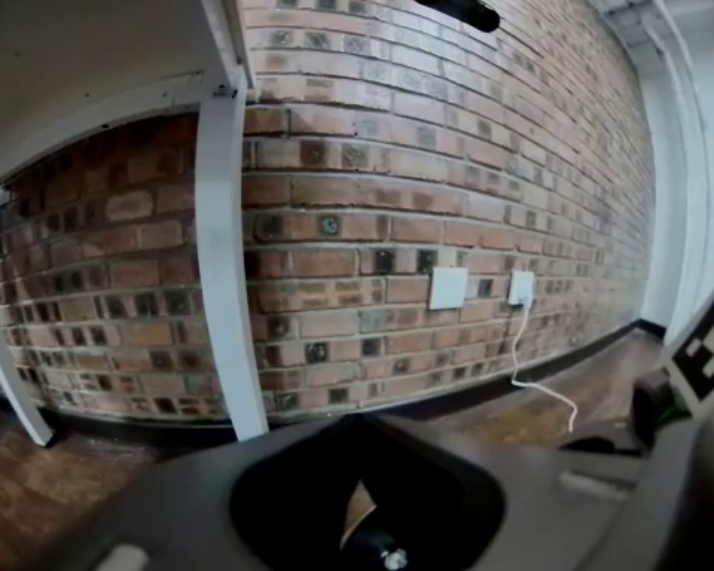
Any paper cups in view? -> no
At which pixel can you see a white table leg, and how far away, in cm? -> (225, 256), 25.5 cm
